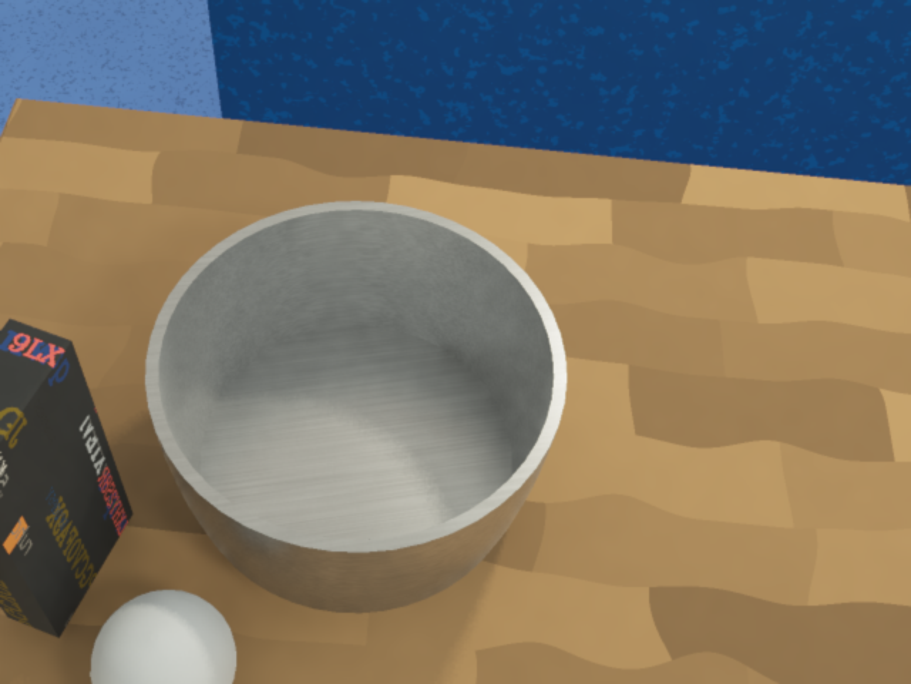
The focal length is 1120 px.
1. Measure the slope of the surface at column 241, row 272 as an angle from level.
87 deg.
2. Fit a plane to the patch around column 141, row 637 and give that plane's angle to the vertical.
80 deg.
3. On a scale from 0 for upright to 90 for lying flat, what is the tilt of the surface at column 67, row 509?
0 deg.
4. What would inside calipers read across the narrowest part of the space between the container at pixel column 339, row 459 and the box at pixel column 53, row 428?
1.3 cm.
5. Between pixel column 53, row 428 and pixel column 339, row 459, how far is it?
11.1 cm.
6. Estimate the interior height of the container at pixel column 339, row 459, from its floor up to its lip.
5.7 cm.
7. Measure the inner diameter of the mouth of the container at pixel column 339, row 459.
11.6 cm.
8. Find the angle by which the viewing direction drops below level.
55 deg.
